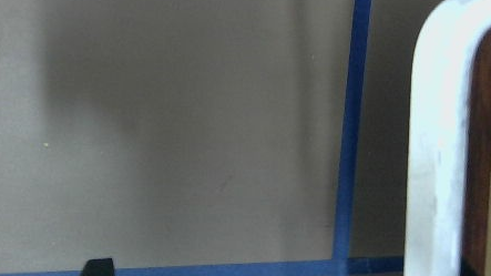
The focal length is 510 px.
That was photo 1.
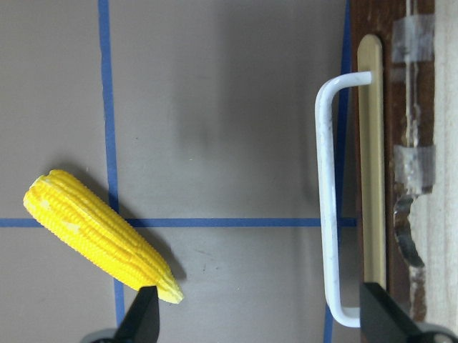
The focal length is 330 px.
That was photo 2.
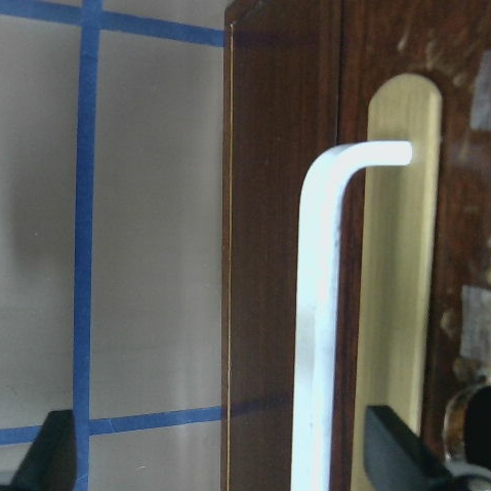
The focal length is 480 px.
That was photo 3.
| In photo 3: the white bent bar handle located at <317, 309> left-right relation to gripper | Right. |
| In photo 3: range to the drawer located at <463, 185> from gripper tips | 4.1 inches. |
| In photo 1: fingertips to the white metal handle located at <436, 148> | 1.6 inches to the right, 1.7 inches up, 1.0 inches back. |
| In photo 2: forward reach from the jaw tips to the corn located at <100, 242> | 5.9 inches. |
